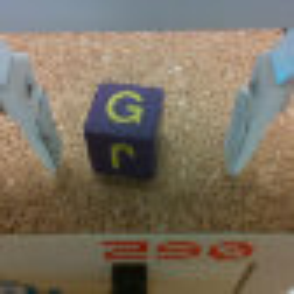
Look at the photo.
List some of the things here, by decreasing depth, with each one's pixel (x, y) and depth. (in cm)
- black plastic part: [127, 278]; 22.1 cm
- purple letter cube: [120, 127]; 17.8 cm

